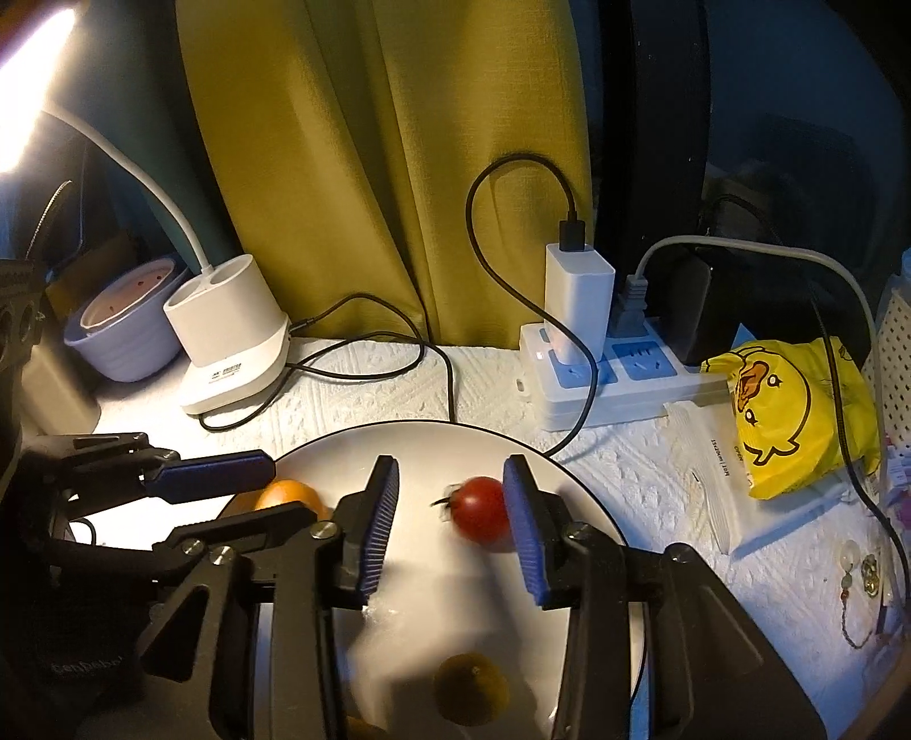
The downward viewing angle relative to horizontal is 39 deg.
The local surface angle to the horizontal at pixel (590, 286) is 84 deg.
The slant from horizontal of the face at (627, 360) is 3 deg.
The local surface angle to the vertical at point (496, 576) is 86 deg.
